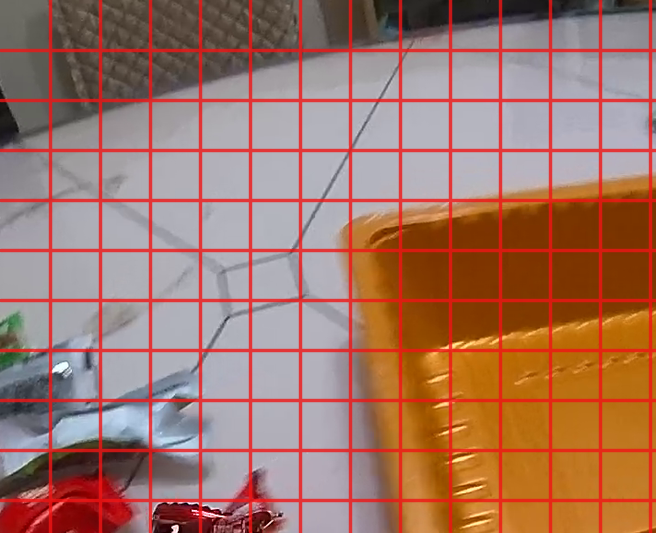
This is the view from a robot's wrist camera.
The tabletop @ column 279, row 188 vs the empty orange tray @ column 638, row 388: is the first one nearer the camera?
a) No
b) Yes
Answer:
a
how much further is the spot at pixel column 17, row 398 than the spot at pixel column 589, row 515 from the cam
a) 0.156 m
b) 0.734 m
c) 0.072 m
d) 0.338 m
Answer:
c
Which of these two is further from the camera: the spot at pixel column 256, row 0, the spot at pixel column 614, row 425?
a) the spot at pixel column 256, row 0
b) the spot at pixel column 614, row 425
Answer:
a
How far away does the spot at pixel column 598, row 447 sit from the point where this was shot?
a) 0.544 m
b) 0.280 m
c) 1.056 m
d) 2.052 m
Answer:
b
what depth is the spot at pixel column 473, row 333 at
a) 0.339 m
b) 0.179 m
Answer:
a
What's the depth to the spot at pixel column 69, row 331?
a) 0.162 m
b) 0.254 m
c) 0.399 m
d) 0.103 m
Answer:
c
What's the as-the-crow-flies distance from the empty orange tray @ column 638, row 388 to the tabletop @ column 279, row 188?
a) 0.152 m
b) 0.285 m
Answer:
b
